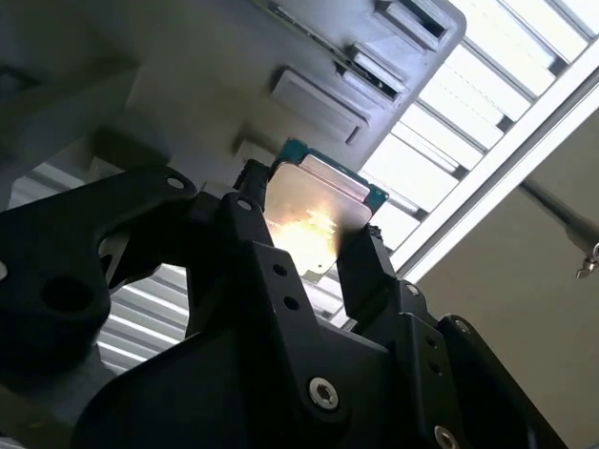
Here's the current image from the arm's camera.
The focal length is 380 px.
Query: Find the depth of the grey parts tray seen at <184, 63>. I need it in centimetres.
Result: I'd estimate 21.1 centimetres.
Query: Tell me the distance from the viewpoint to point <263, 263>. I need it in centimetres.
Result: Looks like 8.4 centimetres.
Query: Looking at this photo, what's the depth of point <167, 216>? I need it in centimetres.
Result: The camera is 10.1 centimetres from point <167, 216>.
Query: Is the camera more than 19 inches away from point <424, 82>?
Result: no
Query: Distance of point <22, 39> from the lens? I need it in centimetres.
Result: Maybe 20.4 centimetres.
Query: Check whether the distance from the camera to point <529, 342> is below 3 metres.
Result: yes
